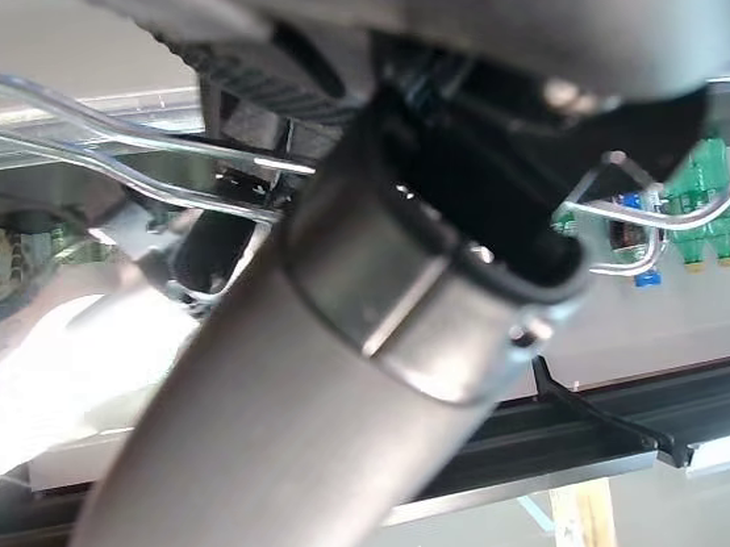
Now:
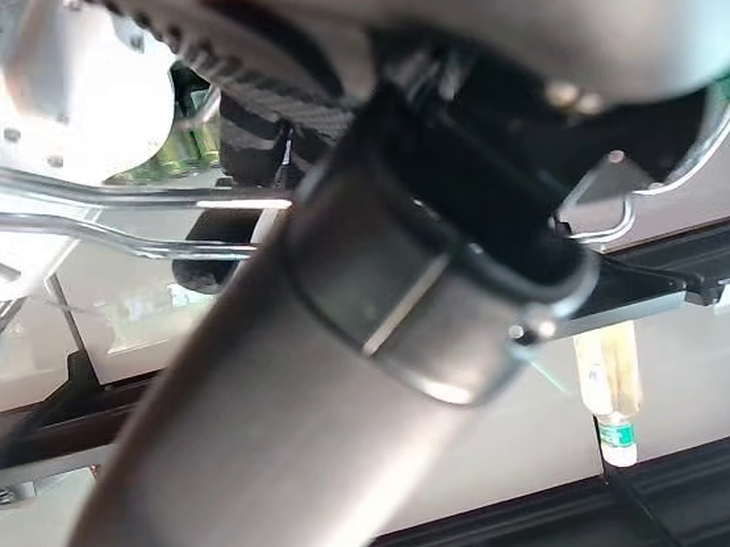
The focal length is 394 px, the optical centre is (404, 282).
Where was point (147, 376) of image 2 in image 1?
[87, 486]
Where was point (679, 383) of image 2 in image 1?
[656, 535]
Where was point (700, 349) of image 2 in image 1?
[675, 498]
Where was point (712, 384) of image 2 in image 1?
[688, 538]
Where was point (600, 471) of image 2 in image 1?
out of view
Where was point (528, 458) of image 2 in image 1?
out of view
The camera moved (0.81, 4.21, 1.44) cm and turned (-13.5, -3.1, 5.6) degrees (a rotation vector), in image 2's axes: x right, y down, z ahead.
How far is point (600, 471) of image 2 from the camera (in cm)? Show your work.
In image 1: out of view, so can't triangulate
Estimated depth ≈ 72.5 cm
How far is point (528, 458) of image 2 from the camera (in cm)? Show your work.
In image 1: out of view, so can't triangulate
Estimated depth ≈ 71.0 cm
